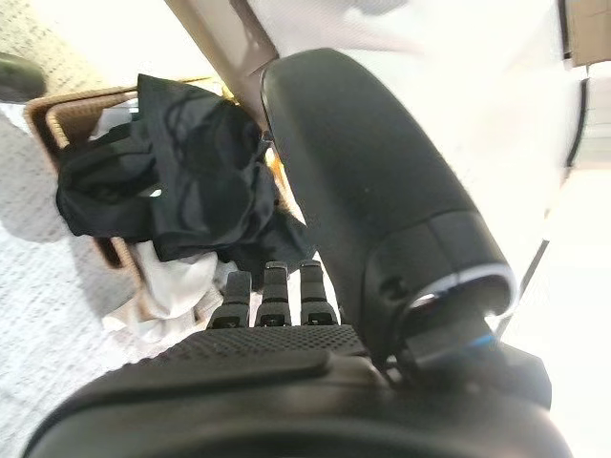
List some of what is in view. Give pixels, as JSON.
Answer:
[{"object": "basket", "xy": [57, 119]}]

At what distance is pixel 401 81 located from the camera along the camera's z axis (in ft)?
1.719
